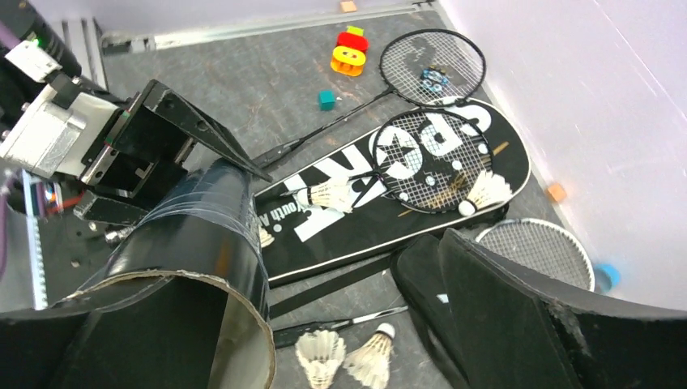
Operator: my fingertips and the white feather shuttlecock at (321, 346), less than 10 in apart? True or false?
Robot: false
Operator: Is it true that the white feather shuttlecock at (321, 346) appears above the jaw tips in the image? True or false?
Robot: false
